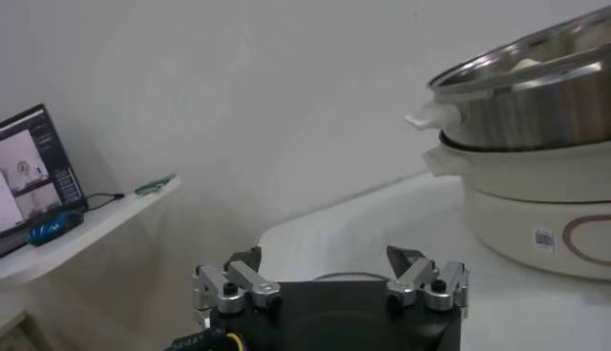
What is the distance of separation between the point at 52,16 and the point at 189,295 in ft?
2.427

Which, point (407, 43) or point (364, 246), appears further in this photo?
point (407, 43)

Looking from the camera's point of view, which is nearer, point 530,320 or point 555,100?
point 555,100

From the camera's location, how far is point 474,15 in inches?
24.32

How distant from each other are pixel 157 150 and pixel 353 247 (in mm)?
526

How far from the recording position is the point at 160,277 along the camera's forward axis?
33.64 inches

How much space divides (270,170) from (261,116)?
0.126 metres

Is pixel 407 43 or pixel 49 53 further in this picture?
pixel 49 53

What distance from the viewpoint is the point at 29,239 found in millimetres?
477

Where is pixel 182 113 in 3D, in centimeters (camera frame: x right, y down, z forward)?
(-29.1, -14.9, 72.3)

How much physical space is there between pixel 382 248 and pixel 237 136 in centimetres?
42.0

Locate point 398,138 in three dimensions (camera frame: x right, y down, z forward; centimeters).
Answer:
(20.2, -8.9, 70.3)

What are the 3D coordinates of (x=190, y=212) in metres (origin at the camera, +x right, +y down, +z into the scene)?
(-0.299, 0.085, 0.793)

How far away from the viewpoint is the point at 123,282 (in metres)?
0.869

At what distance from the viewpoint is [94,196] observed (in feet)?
2.535

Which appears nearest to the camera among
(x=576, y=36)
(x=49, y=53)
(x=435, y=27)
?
(x=576, y=36)

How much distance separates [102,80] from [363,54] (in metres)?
0.593

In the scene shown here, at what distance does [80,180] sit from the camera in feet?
2.586

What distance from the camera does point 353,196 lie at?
74.9 cm

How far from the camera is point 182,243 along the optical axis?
2.689 ft

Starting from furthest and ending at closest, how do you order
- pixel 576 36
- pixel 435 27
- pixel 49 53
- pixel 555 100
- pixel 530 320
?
1. pixel 49 53
2. pixel 435 27
3. pixel 576 36
4. pixel 530 320
5. pixel 555 100

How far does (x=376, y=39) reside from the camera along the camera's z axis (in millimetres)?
646

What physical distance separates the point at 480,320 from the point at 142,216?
2.562 ft
